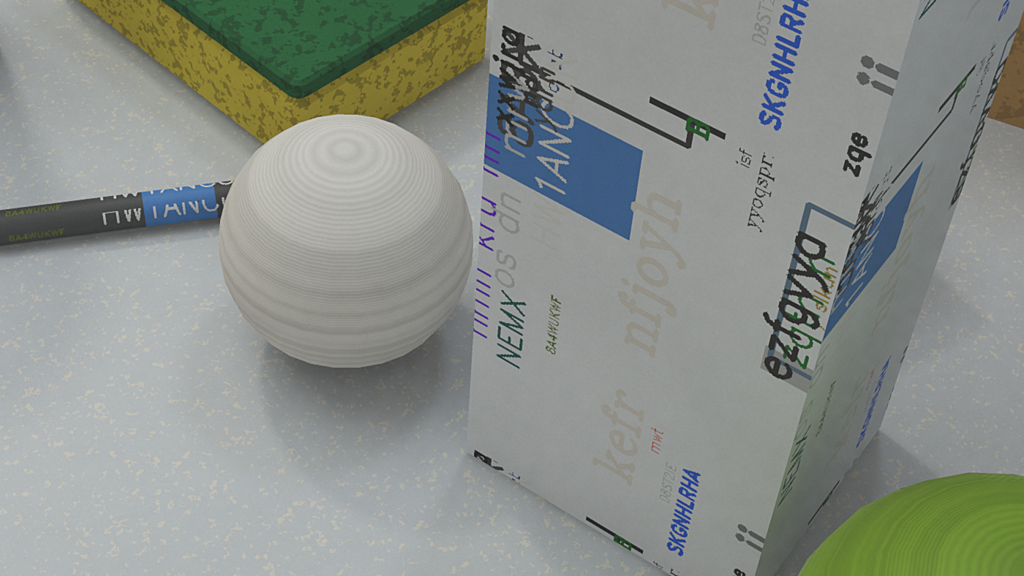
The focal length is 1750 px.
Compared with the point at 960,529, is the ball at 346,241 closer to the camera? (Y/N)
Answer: N
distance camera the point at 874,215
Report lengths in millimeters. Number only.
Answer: 287
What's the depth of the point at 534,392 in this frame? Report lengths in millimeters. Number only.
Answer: 360
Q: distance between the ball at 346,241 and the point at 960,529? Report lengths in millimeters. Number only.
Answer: 139
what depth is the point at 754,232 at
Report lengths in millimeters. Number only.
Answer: 293
